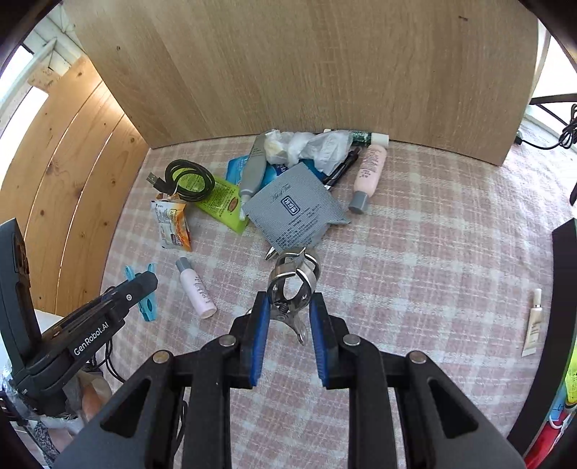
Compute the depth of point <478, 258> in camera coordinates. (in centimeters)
Around 15.1cm.
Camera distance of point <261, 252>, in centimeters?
Approximately 21.6cm.
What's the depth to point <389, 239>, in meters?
It's 0.184m away.
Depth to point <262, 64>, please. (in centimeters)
Roughly 17.7cm.
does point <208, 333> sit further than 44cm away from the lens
No.
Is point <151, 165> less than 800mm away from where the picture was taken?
Yes.
